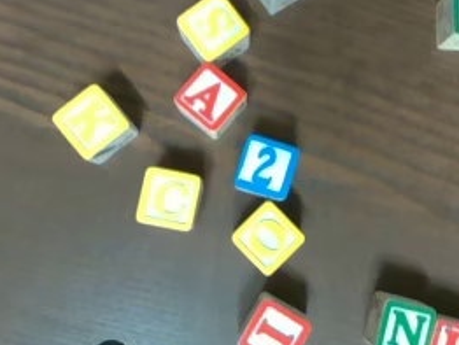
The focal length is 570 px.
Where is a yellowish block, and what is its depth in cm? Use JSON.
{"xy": [214, 30], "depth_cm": 31.2}
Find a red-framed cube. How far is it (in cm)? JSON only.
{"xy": [211, 100], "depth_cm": 30.9}
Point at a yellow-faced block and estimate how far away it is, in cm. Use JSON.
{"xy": [268, 237], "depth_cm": 30.7}
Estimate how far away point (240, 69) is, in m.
0.342
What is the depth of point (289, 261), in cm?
33.7
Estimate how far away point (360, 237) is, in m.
0.342
